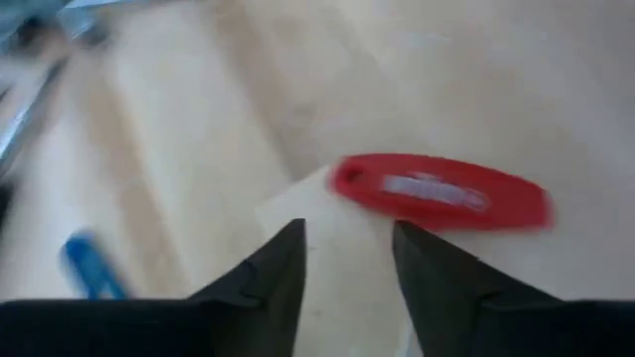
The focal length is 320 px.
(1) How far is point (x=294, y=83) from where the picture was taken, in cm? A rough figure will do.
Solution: Around 16 centimetres
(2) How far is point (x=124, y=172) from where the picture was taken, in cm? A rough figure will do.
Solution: Around 17 centimetres
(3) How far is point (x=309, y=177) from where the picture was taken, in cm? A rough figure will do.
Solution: Around 14 centimetres
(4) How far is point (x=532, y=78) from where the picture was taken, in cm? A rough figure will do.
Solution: Around 13 centimetres
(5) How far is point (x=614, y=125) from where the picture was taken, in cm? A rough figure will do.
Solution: Around 12 centimetres
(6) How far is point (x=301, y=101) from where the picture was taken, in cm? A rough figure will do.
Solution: Around 15 centimetres
